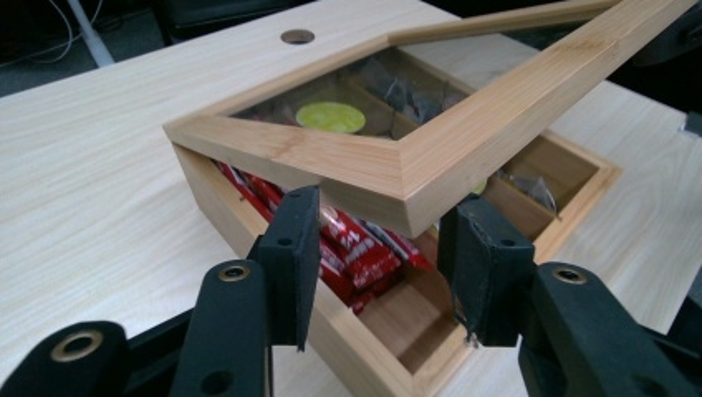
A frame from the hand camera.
What is the direct line distance between the surface at [542, 225] and the surface at [669, 311] (mm)? A rough figure will do.

135mm

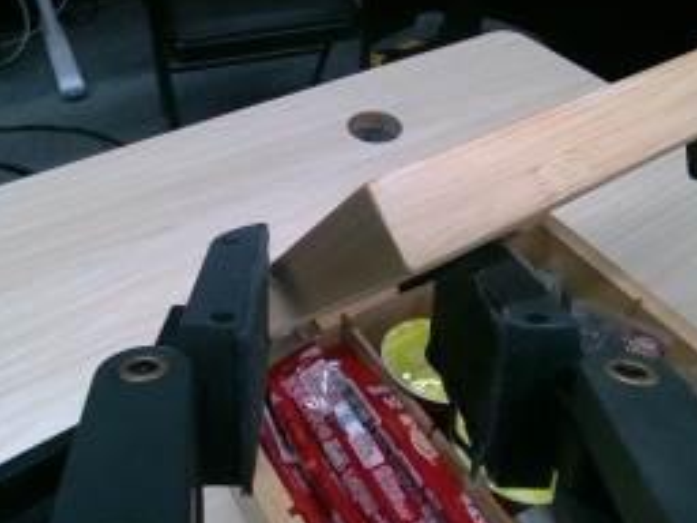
What is the direct line distance between the surface at [276, 77] and the surface at [426, 374] (mm)? A rough figure will do.

1627mm

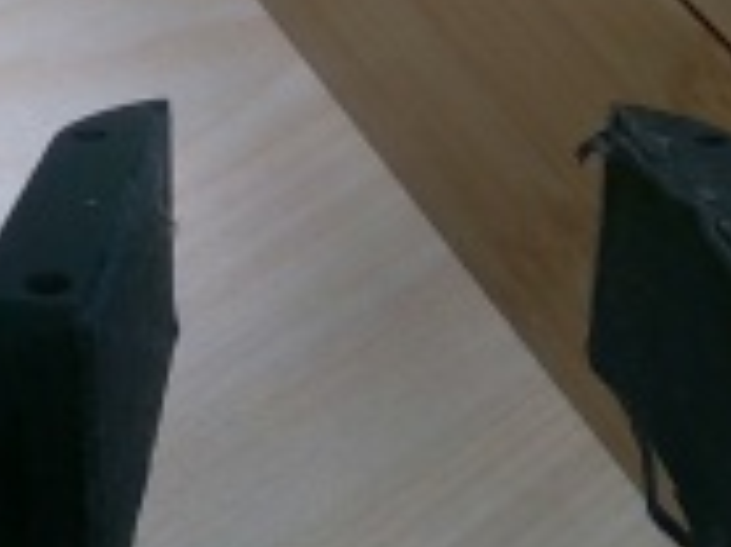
What is the direct line distance between the surface at [197, 234] and the surface at [539, 470] (mm)? A rough figure will do.

64mm

